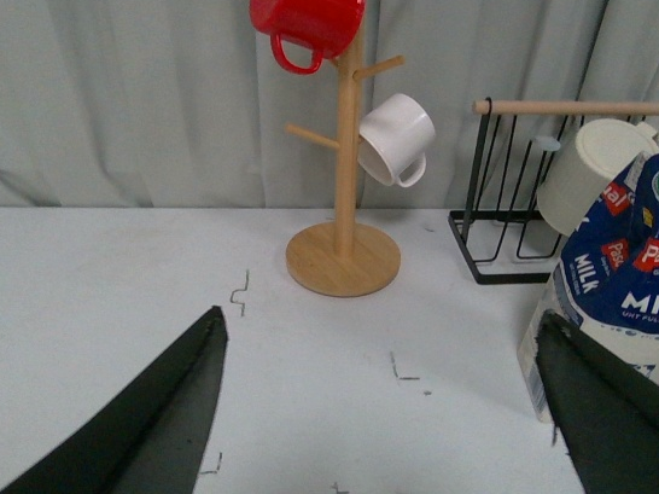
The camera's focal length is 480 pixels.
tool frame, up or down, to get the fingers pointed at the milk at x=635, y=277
down
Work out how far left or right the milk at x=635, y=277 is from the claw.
16.9 cm to the right
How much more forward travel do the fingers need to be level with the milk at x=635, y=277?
14.3 cm
